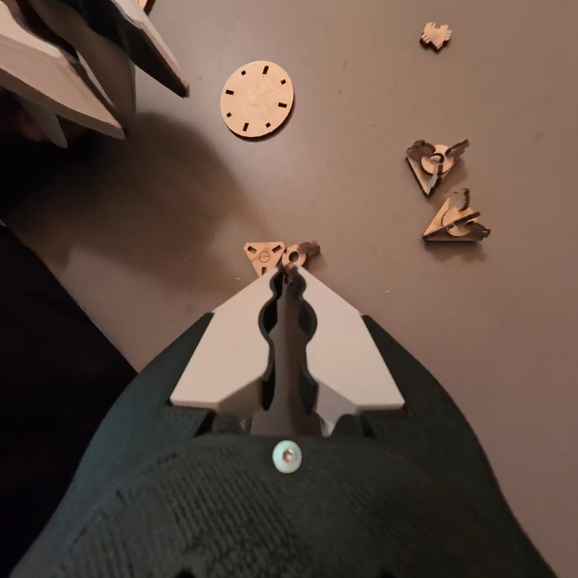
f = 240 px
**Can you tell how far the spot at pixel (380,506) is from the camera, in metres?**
0.043 metres

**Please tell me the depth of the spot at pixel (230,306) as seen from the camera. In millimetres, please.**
99 millimetres

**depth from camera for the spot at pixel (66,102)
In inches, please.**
3.5 inches

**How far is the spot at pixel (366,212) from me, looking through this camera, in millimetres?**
158 millimetres

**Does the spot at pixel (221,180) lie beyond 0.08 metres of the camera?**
yes

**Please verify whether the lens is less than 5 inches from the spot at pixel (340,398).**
yes

